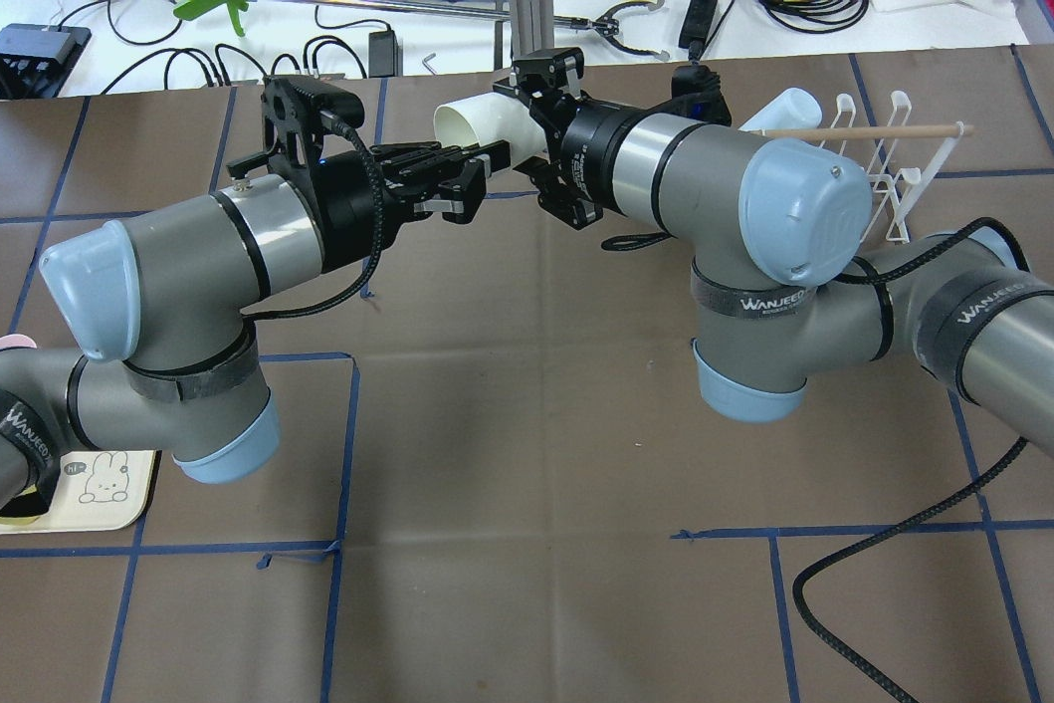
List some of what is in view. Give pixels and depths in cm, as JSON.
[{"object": "black power adapter", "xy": [385, 49], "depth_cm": 121.7}]
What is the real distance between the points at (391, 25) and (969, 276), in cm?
110.0
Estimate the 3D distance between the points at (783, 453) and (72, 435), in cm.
69.9
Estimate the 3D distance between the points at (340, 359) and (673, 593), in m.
0.494
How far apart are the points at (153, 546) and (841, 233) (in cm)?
79.3
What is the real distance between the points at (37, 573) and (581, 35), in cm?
112.4
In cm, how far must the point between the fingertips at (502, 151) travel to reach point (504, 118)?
2.6
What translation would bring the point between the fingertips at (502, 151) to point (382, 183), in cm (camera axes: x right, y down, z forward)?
-7.8, 5.1, -9.8
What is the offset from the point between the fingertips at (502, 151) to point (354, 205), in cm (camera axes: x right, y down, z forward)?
-9.5, 6.9, -10.9
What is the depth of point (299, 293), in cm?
94.2
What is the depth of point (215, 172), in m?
1.037
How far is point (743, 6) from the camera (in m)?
1.221
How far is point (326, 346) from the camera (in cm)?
90.4
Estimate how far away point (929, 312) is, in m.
0.436
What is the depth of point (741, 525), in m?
0.779
